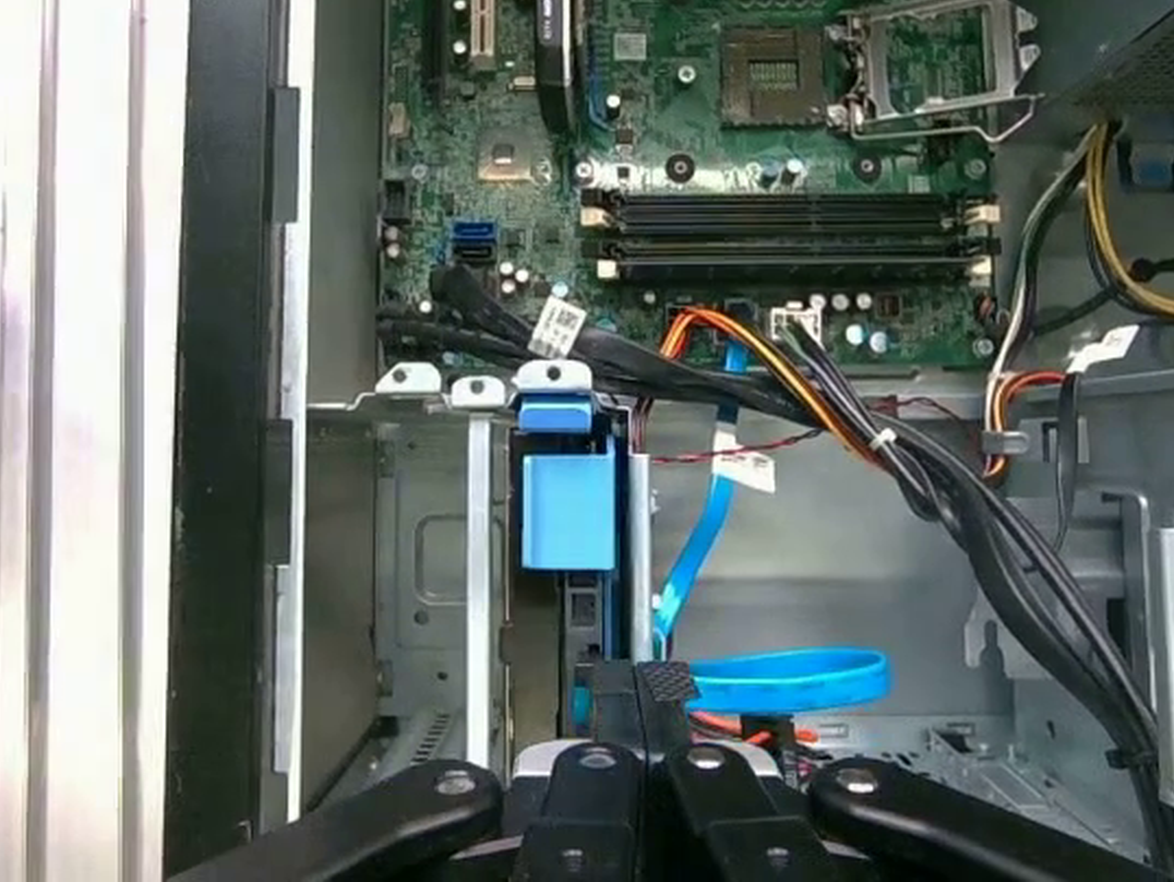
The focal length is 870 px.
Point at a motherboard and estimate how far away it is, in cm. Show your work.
Pixel: (699, 68)
Edge pixels: (387, 86), (1005, 104)
Size in pixels = sqrt((1005 - 387)**2 + (104 - 86)**2) = 618 px
Real size ~ 24.1 cm
Depth = focal length * real size / size in pixels = 870 * 24.1 / 618 = 33.9 cm
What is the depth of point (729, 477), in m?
0.290
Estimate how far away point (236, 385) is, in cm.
18.7
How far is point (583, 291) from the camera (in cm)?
34.4
